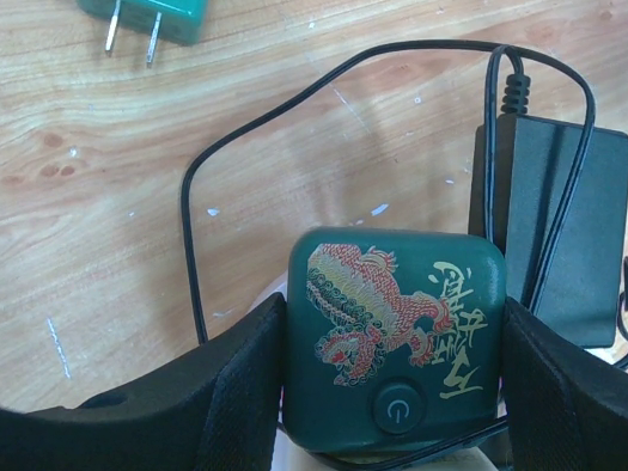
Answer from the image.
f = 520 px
Comparing how far the point at (540, 379) and the point at (180, 326) are from the camera, the farther is the point at (180, 326).
As the crow flies, the point at (360, 349) to the point at (235, 12) is 153 mm.
The camera sees the point at (363, 421) at a depth of 126 mm.
As far as I can tell, the point at (108, 231) is 201 mm from the camera.
Of the point at (369, 249) and the point at (235, 12), the one in front from the camera's view is the point at (369, 249).
The camera is separated from the point at (360, 349) by 124 mm.
